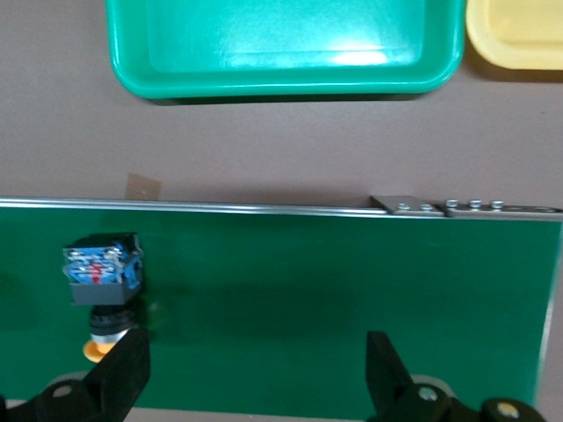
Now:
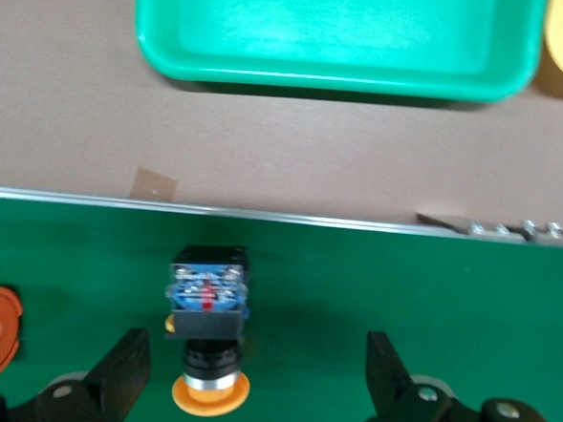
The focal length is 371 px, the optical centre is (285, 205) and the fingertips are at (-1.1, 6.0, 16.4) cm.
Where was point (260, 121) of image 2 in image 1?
[226, 126]
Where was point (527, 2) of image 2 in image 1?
out of view
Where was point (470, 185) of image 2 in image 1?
[417, 166]
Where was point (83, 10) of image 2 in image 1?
[70, 45]
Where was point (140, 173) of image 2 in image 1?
[131, 177]
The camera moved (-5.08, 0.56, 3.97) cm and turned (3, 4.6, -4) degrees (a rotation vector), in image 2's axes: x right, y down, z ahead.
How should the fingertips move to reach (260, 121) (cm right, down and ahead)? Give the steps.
Match in image 1: (226, 126)
Lens distortion: small
Without the rotation = (226, 126) rotated by (-3, -4.6, 4) degrees = (201, 140)
Shift in x = 201 − 260 = -59 px
Pixels from centre = 201 − 285 = -84 px
Depth = (focal length × move right − pixels from centre × move ahead) ÷ shift = (371 × (-5.08) − (-84) × 3.97) ÷ (-59) = (-1884.68 − (-333.48)) ÷ (-59) = -1551.2 ÷ (-59) = 26.3 cm
Right of the camera = (x − centre x) × depth ÷ focal length = (260 − 285) × 26.3 ÷ 371 = -1.8 cm
Down from the camera = (y − centre y) × depth ÷ focal length = (121 − 205) × 26.3 ÷ 371 = -6.0 cm
Offset = (right, down, depth) − fingertips = (-1.8, -6.0, 26.3) − (-1.1, 6.0, 16.4) = (-0.7, -12.0, 9.9) cm
Between the fingers? no
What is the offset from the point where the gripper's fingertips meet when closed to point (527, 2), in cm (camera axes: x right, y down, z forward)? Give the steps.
Match in image 1: out of view, so can't triangulate
Depth ≈ 23.2 cm
Right of the camera ≈ 15.3 cm
Down from the camera ≈ -12.9 cm
Offset = (right, down, depth) − fingertips = (15.3, -12.9, 23.2) − (-1.1, 6.0, 16.4) = (16.4, -18.9, 6.8) cm
Between the fingers? no
